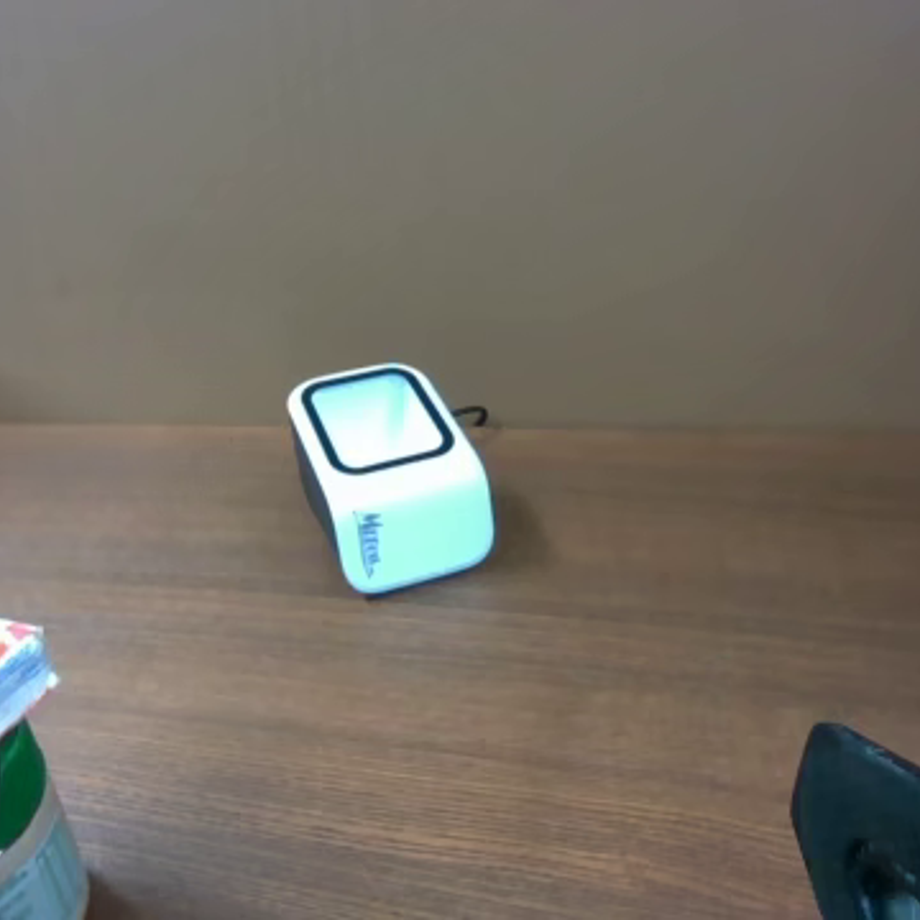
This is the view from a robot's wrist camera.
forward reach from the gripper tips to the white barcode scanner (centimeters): 32.5
